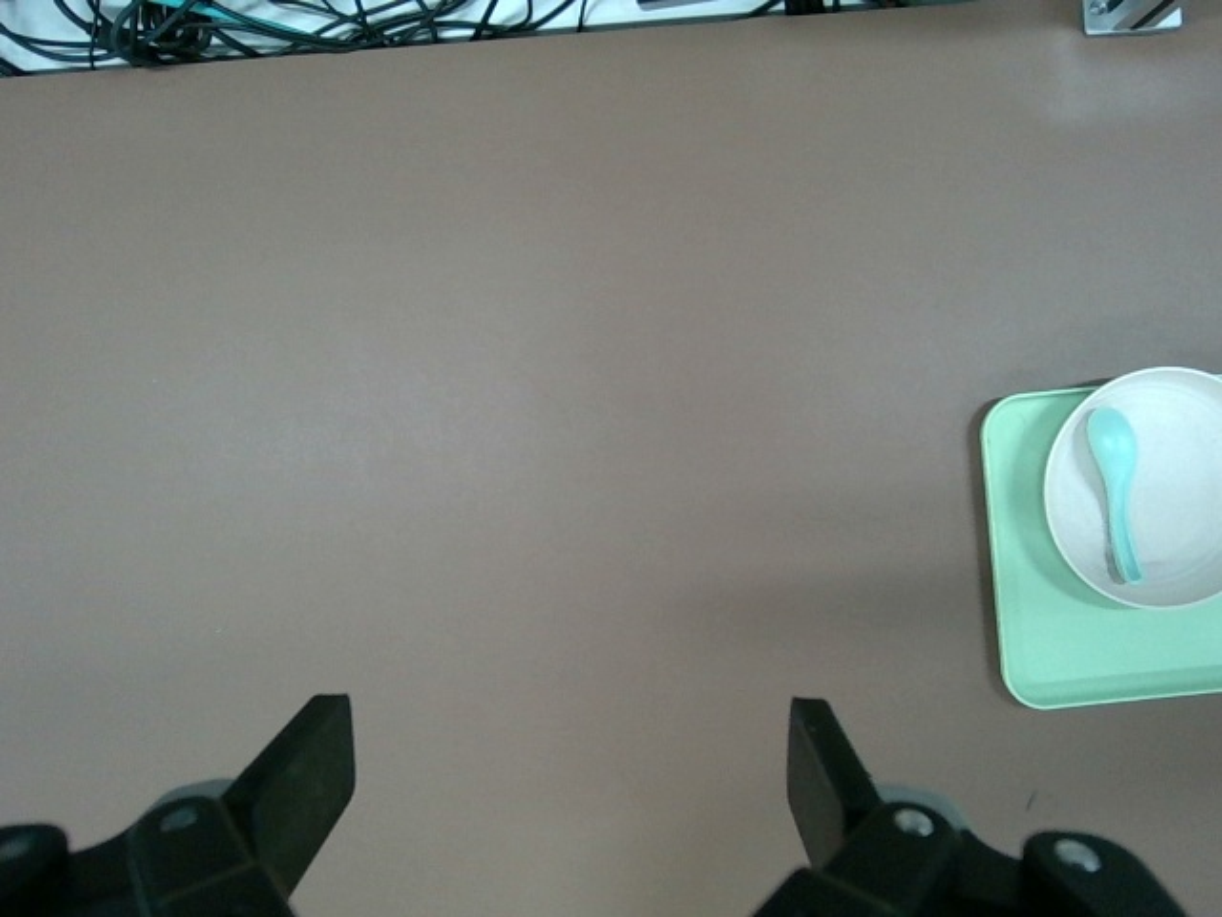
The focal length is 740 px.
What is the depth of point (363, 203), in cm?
61.1
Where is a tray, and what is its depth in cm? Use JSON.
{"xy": [1075, 648], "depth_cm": 62.0}
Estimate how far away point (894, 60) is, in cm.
61.1
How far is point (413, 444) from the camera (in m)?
0.615
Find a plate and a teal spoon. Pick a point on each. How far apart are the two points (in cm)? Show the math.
Plate: at (1169, 402), depth ≈ 60.8 cm
Teal spoon: at (1110, 434), depth ≈ 60.8 cm
Difference across the image ≈ 5.7 cm
Depth difference = 60.8 − 60.8 = 0.0 cm
Total distance = √(difference across the image² + depth difference²) = √(5.7² + 0.0²) = 5.7 cm
